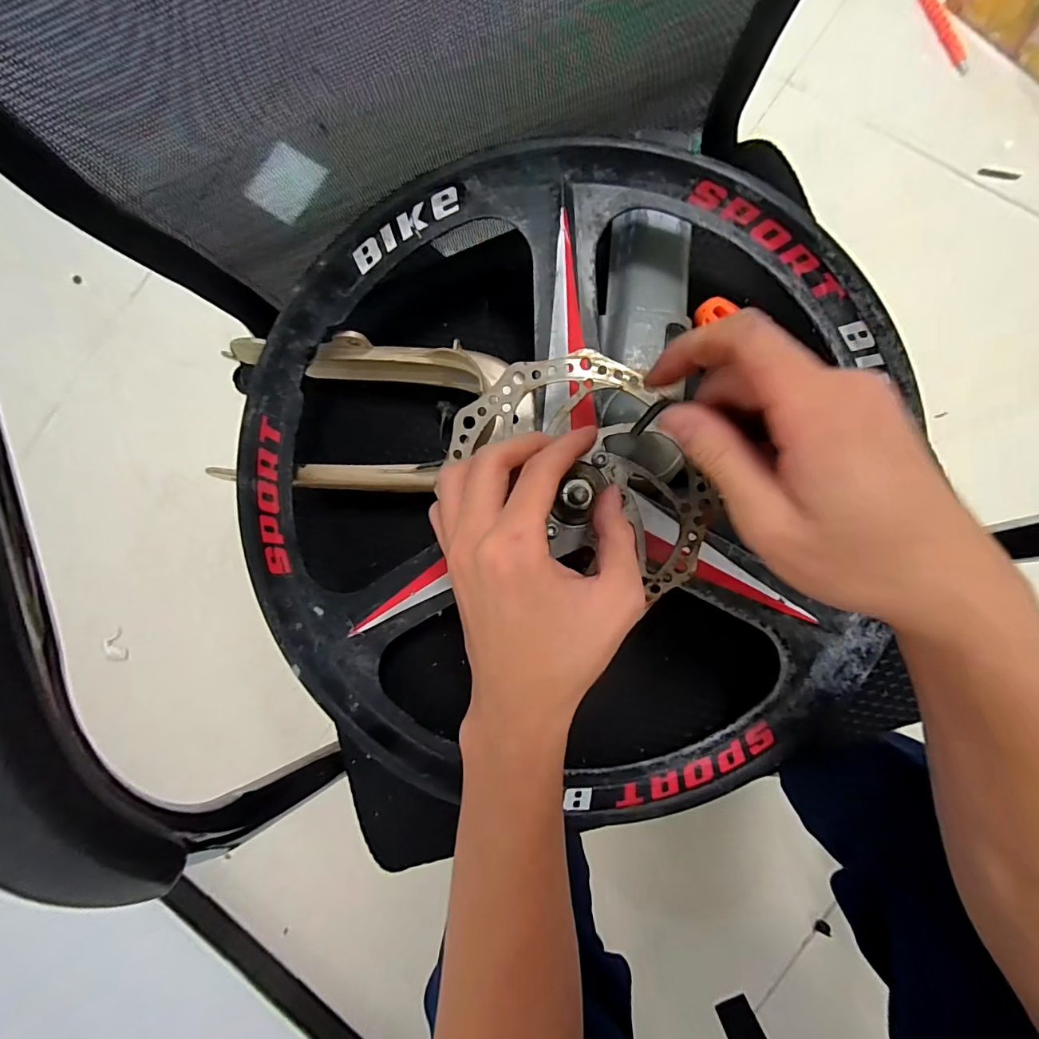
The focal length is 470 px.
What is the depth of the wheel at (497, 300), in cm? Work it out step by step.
Edges: (586, 140), (586, 829)
Real size ≈ 42.5 cm
Apparent size = 829 − 140 = 689 px
Depth = focal length × real size / apparent size = 470 × 42.5 / 689 = 29.0 cm
